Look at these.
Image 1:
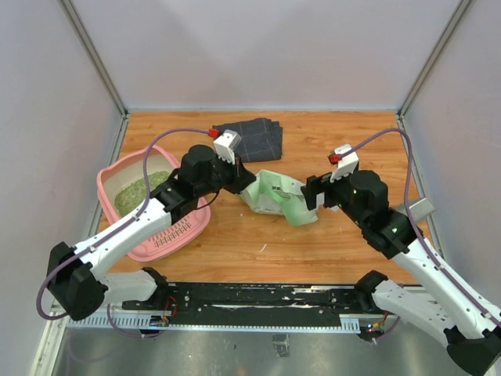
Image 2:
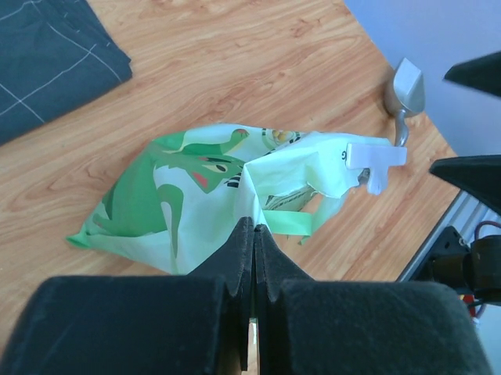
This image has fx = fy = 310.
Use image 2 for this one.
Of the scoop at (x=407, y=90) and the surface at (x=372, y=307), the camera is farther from the scoop at (x=407, y=90).
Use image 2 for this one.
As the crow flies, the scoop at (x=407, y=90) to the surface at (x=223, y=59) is 14.3 in.
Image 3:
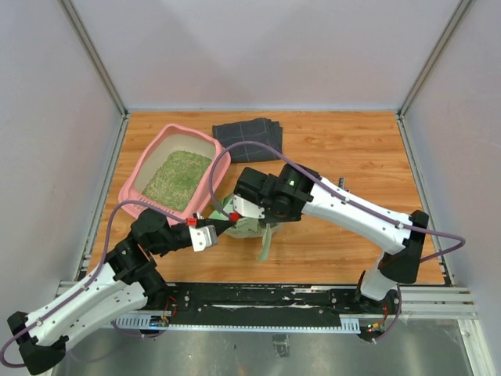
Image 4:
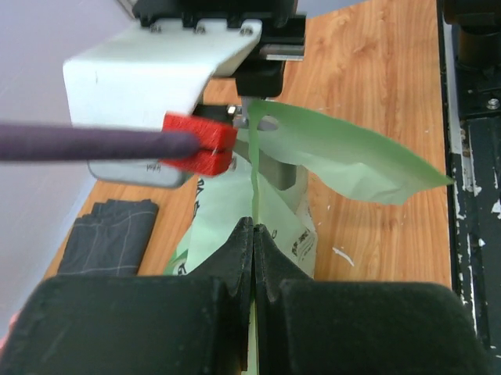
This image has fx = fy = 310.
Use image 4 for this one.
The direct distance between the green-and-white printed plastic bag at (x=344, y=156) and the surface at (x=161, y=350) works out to 8.0 in.
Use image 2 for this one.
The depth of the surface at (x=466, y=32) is 21.5 in.
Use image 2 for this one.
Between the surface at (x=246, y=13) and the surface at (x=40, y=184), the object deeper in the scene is the surface at (x=246, y=13).
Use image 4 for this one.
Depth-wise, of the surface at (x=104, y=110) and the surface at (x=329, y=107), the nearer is the surface at (x=104, y=110).
